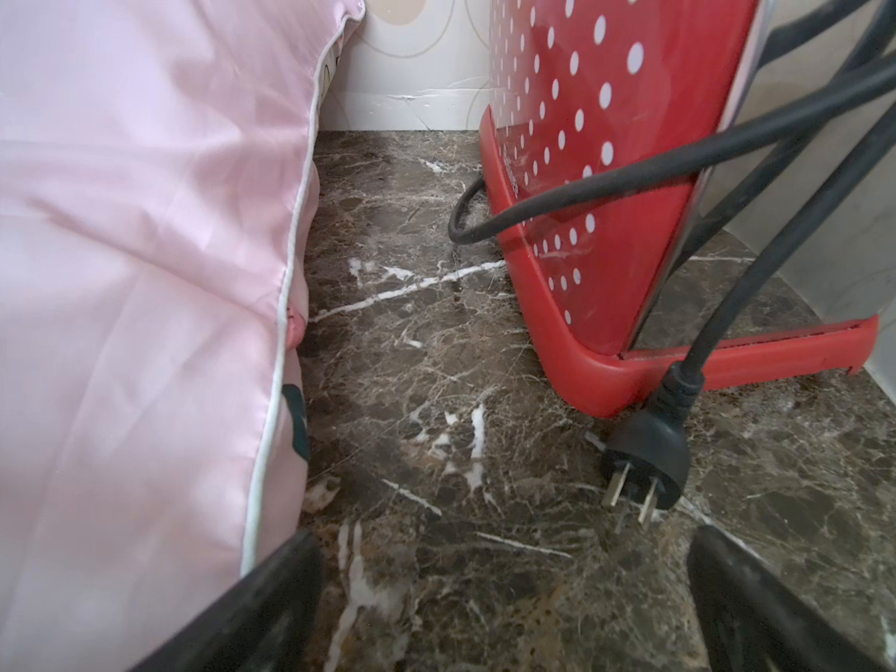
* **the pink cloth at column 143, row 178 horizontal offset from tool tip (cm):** left by 12.7
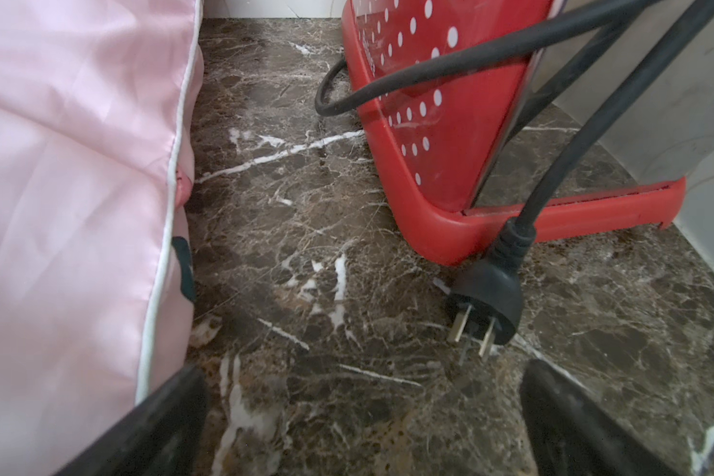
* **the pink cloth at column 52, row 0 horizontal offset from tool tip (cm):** left by 13.3
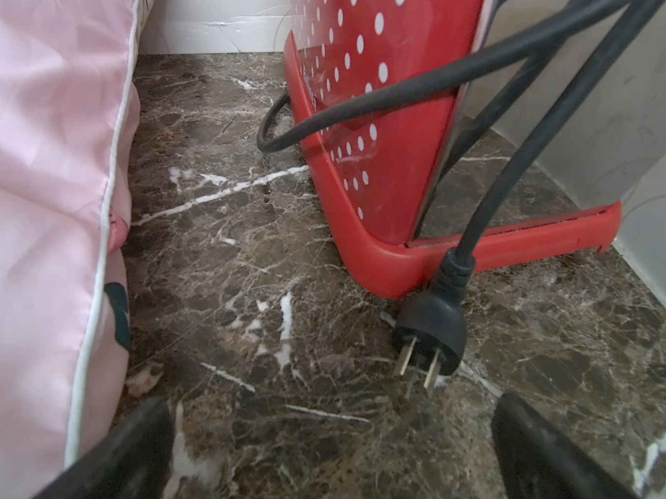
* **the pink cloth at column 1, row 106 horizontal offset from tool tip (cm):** left by 13.4
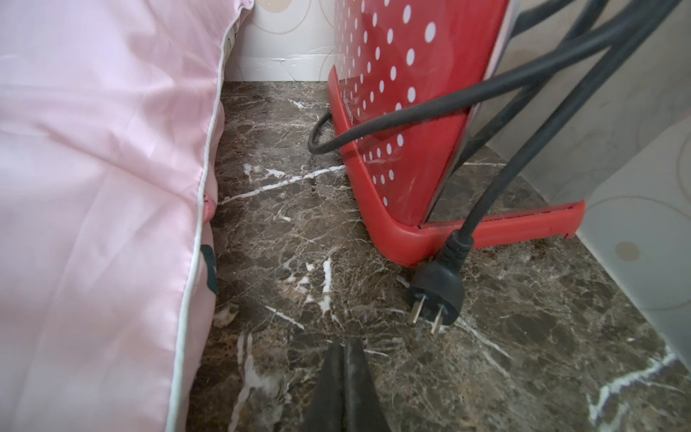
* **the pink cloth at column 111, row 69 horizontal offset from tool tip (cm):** left by 13.2
